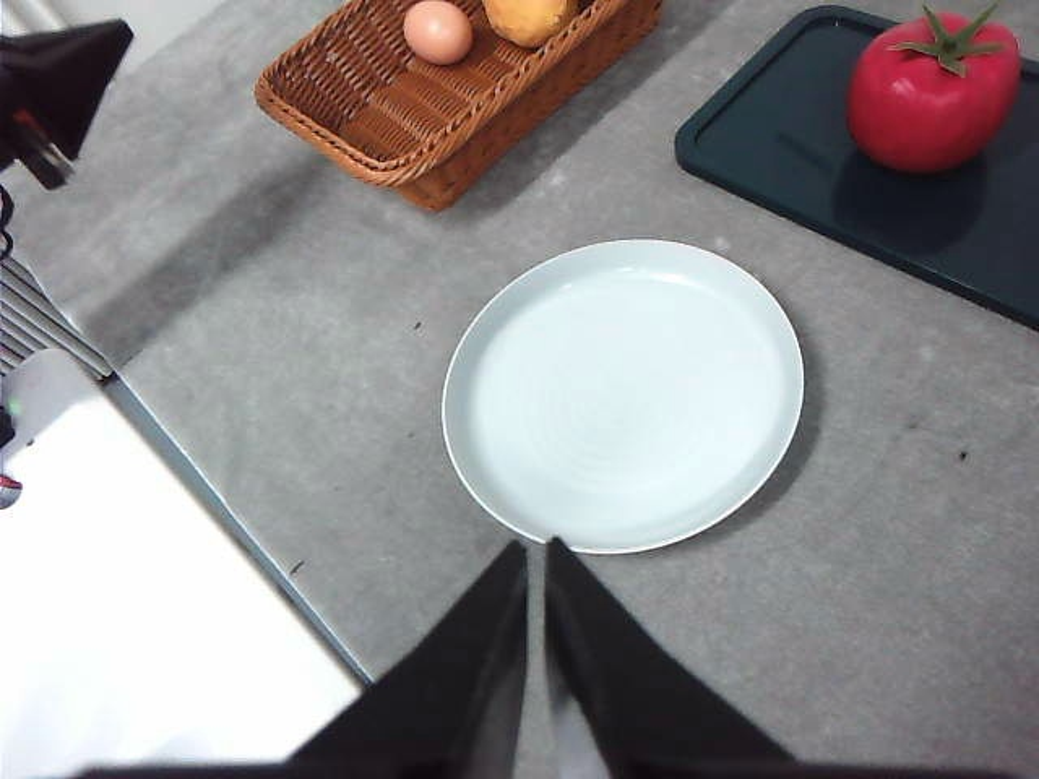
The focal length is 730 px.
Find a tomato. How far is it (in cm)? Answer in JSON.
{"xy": [932, 96], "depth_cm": 35.6}
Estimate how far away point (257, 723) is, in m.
0.353
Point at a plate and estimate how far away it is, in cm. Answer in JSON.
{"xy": [624, 393], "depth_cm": 38.7}
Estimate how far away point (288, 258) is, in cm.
51.8
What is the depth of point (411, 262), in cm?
48.4
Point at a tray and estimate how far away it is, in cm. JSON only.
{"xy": [812, 164], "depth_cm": 43.0}
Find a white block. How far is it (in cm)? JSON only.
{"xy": [148, 633], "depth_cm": 39.3}
